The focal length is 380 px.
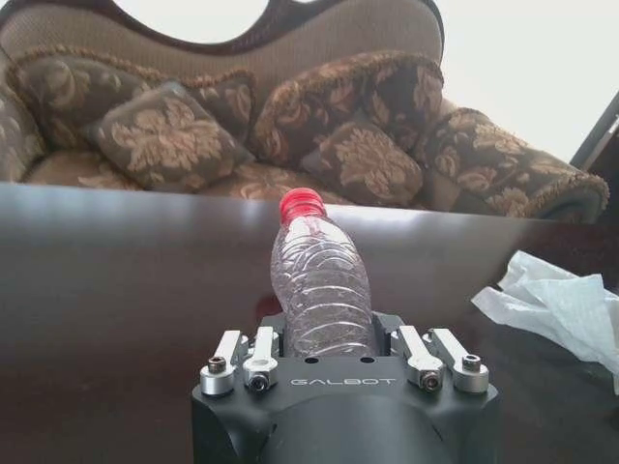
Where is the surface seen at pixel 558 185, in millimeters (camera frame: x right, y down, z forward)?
(704, -148, 1080)

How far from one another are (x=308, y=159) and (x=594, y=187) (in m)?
0.87

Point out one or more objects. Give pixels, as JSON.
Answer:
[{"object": "bottle", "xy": [321, 280]}]

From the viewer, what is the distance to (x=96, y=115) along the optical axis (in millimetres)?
1102

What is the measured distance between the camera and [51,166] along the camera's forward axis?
1039mm

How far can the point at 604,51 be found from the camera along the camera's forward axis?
178.9 centimetres

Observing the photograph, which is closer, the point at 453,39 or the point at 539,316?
the point at 539,316

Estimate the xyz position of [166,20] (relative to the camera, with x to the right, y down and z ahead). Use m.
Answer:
(-0.512, -0.764, 1.335)

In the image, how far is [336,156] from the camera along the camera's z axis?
128.4 centimetres

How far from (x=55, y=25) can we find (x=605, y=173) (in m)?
2.33

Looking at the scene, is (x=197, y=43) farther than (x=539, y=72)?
No

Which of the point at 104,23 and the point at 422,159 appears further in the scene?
the point at 422,159

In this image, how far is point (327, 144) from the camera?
4.306ft

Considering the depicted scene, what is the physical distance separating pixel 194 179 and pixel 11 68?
590mm

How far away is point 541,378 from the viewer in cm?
26.7

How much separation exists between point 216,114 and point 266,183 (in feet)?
0.99

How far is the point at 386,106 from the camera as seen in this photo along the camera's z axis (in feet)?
4.59

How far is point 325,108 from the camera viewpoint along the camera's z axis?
4.392 feet
